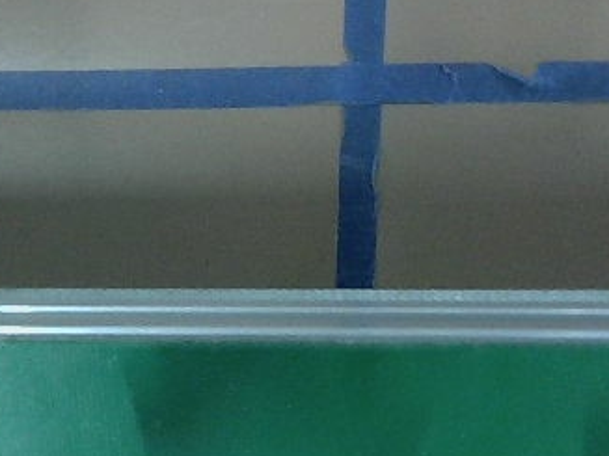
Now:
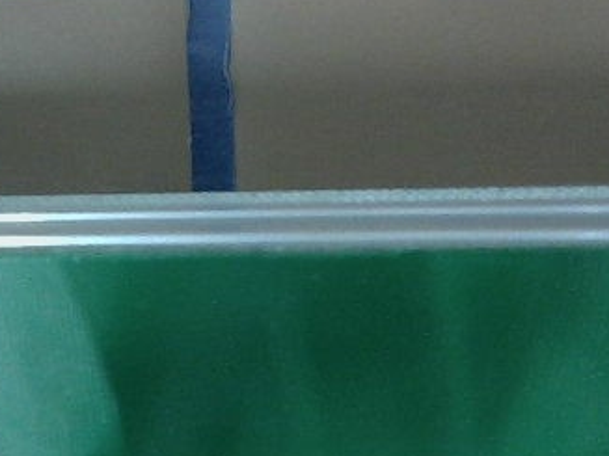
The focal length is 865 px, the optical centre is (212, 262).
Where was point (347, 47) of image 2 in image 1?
[480, 163]
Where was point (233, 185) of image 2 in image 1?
[371, 277]
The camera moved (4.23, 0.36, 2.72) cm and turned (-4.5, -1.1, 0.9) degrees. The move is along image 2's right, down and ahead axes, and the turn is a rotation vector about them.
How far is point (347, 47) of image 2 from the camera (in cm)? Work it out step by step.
Same point in image 1: (480, 163)
Lens distortion: small
Corrected for the turn = (480, 163) rotated by (4.5, 1.1, -0.9) degrees = (500, 88)
Parallax in x = 500 - 347 = 153 px
Pixels from centre = 500 - 212 = 288 px
Depth = (focal length × move right - pixels from centre × move ahead) / parallax = (865 × 4.23 - 288 × 2.72) / 153 = (3658.95 - 783.36) / 153 = 2875.59 / 153 = 18.8 cm
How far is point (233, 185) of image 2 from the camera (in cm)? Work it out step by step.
Same point in image 1: (371, 277)
Lens distortion: small
Corrected for the turn = (371, 277) rotated by (4.5, 1.1, -0.9) degrees = (388, 206)
Parallax in x = 388 - 233 = 155 px
Pixels from centre = 388 - 212 = 176 px
Depth = (focal length × move right - pixels from centre × move ahead) / parallax = (865 × 4.23 - 176 × 2.72) / 155 = (3658.95 - 478.72) / 155 = 3180.23 / 155 = 20.5 cm
